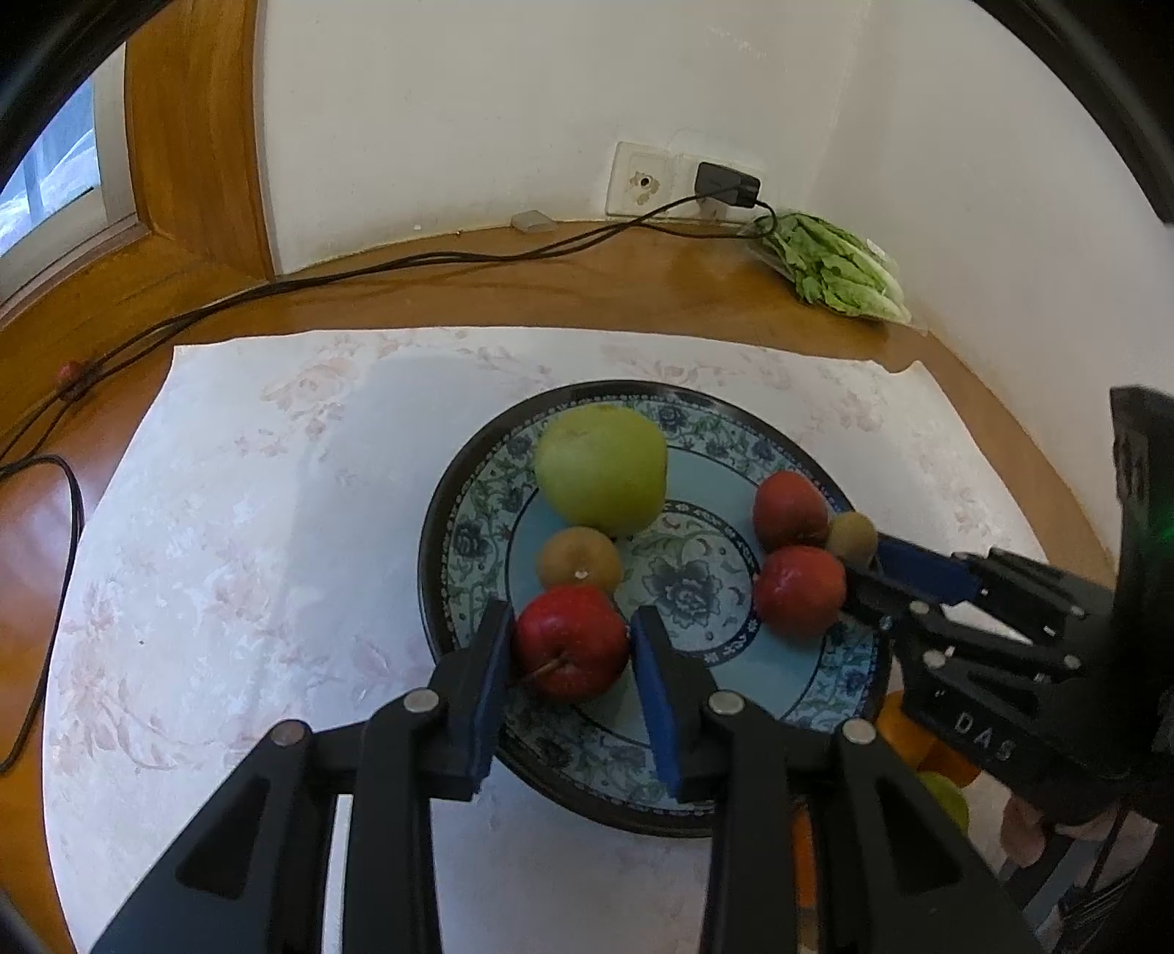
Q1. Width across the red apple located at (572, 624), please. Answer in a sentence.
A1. The physical width of the red apple located at (572, 624) comes out to 27 mm.

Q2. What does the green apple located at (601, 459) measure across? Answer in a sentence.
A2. To grasp the green apple located at (601, 459), the gripper must open about 41 mm.

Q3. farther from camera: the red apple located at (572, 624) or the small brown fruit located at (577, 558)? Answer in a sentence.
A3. Looking at the red apple located at (572, 624) and the small brown fruit located at (577, 558), the one further back is the small brown fruit.

